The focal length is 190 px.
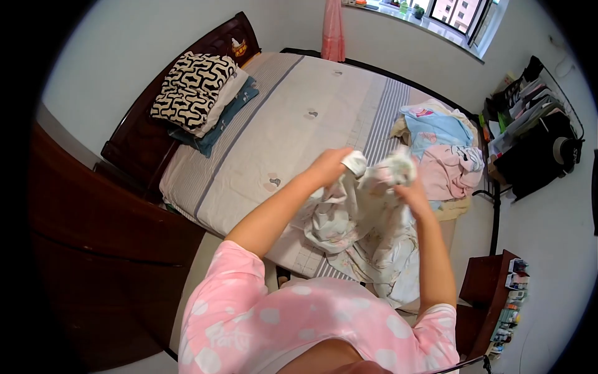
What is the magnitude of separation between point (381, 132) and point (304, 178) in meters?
1.103

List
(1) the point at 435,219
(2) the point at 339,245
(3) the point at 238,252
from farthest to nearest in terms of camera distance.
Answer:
(2) the point at 339,245 > (1) the point at 435,219 > (3) the point at 238,252

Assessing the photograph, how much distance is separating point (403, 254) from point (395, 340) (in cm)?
86.5

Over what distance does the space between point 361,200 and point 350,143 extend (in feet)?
1.812

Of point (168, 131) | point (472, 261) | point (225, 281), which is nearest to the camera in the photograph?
point (225, 281)

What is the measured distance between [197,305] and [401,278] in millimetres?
1012

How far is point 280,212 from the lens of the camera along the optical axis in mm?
392

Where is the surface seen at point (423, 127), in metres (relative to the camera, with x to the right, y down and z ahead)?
(0.628, -0.384, 0.943)

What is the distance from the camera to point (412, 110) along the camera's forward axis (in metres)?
1.044

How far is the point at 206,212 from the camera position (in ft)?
3.666

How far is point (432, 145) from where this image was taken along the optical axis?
3.014 feet

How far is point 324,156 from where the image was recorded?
42.4 cm

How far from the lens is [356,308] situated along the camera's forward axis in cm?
29.2

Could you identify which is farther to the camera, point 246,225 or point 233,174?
point 233,174

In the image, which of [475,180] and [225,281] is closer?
[225,281]

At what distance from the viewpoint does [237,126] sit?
52.17 inches

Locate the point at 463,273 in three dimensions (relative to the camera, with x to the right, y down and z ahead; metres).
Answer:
(1.373, 0.748, 1.276)

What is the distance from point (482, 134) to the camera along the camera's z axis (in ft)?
5.799

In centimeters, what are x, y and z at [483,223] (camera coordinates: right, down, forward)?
(182.2, 33.5, 147.5)

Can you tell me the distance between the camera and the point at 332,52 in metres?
1.910

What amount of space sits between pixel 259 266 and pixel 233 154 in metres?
1.137

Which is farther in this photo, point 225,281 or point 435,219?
point 435,219

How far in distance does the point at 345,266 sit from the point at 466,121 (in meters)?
1.175
